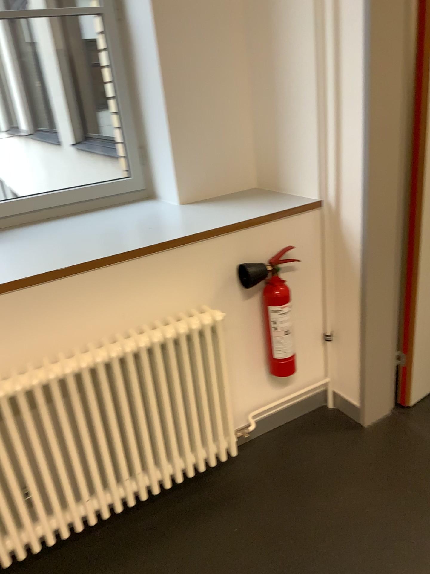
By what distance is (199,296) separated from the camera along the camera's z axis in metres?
1.74

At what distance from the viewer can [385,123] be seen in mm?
1606

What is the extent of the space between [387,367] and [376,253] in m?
0.54

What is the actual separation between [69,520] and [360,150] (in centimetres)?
160

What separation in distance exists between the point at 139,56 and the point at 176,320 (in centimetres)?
123

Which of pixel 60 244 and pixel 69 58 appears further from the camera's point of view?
pixel 69 58

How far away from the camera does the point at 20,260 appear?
156 cm

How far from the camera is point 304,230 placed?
74.3 inches

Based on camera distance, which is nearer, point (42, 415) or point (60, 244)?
point (42, 415)

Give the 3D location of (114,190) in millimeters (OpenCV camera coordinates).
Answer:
(-467, -422, 2227)

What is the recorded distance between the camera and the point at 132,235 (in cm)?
170

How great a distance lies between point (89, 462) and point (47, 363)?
37cm

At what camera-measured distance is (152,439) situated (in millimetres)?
1651

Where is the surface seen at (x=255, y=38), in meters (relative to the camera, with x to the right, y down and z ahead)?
(0.17, -1.02, 2.00)

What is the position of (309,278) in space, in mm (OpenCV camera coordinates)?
(393, -11, 1968)

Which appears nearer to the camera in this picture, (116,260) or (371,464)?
(116,260)

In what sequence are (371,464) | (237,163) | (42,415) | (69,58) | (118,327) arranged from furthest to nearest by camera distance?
(69,58)
(237,163)
(371,464)
(118,327)
(42,415)

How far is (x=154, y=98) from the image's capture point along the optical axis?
207 cm

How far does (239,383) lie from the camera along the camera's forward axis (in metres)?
1.96

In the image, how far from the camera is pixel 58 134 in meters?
4.72

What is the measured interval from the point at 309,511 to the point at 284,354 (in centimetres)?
56

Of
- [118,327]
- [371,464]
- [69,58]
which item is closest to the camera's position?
[118,327]

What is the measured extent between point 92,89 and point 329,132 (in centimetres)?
327
